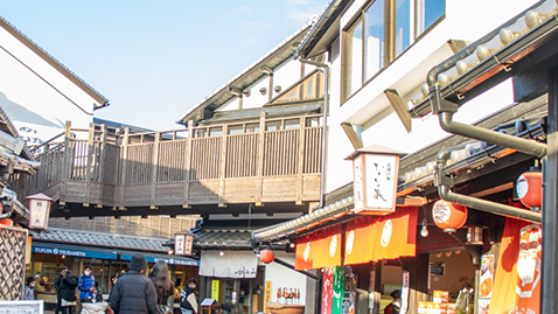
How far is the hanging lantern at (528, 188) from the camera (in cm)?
583.2
